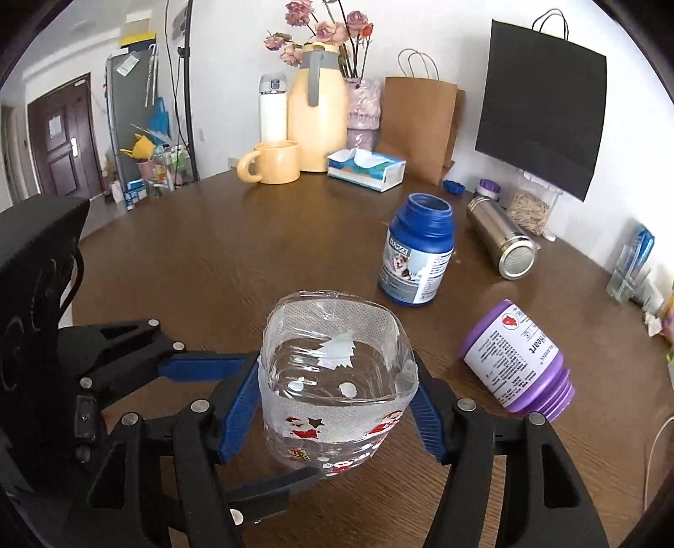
the depth at the spot at [383, 98]?
A) 17.2 cm
B) 97.1 cm
C) 54.5 cm
D) 30.6 cm
C
the depth at the spot at [314, 462]?
A) 16.3 cm
B) 26.3 cm
C) 10.2 cm
C
the depth at the spot at [479, 390]?
A) 32.7 cm
B) 60.4 cm
C) 17.7 cm
D) 111.7 cm
C
